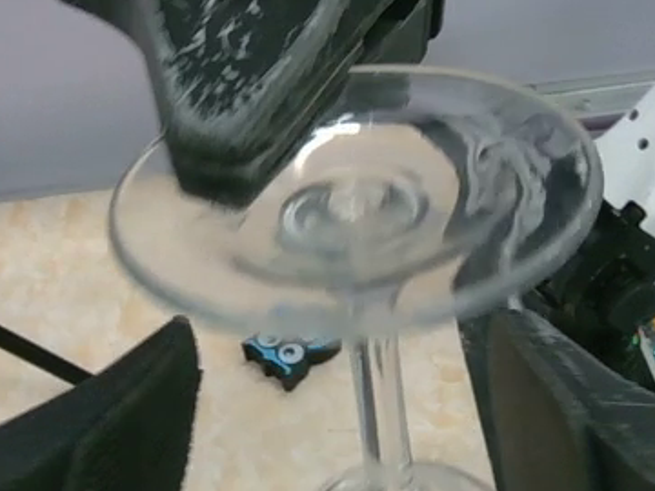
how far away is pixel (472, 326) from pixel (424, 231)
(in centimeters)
48.9 cm

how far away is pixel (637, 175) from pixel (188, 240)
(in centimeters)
38.4 cm

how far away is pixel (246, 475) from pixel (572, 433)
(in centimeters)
45.7 cm

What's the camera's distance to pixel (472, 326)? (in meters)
0.587 m

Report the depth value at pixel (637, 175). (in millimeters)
440 mm

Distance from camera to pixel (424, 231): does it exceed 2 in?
Yes

